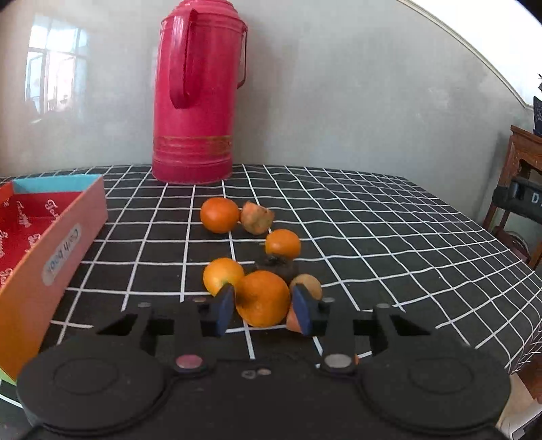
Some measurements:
the brown cut fruit seen at x=256, y=219 depth value ... 0.264 metres
the orange seen at x=262, y=293 camera distance ... 0.138 metres
object width the brown cut fruit seen at x=256, y=219 ... 0.035 metres
